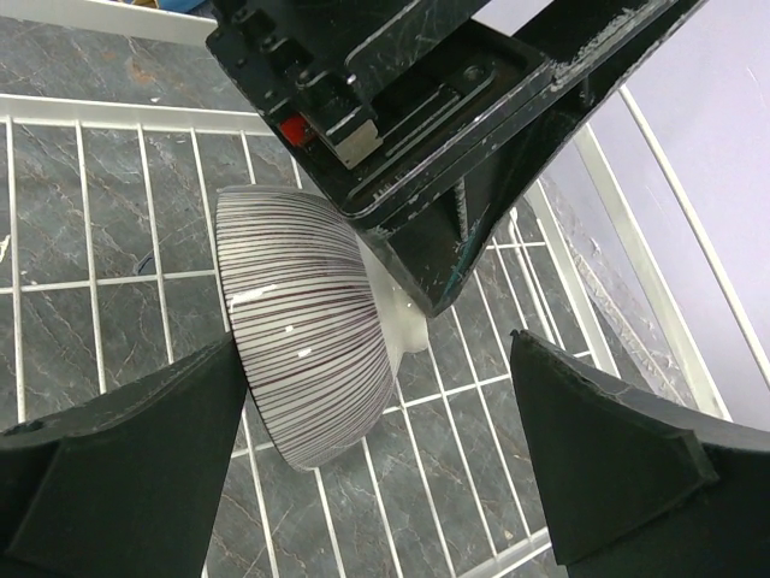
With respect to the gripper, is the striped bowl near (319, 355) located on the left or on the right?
left

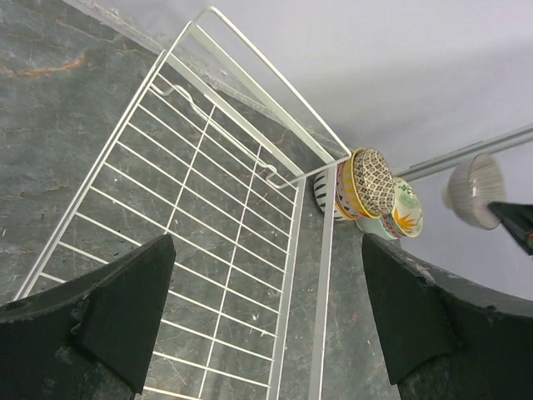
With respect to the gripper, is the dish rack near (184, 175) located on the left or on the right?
left

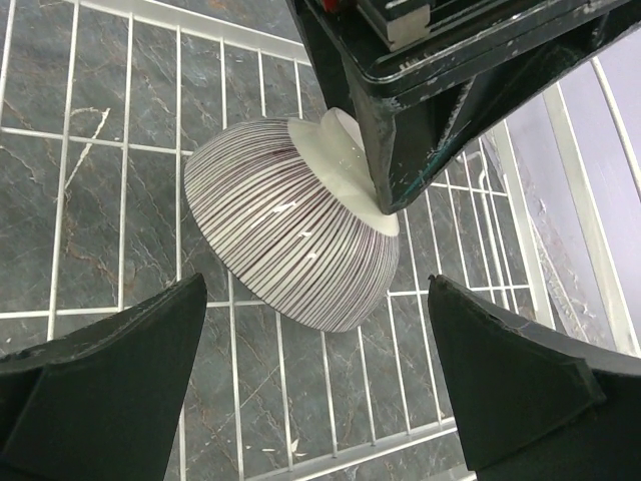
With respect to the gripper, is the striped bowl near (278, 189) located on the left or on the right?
left

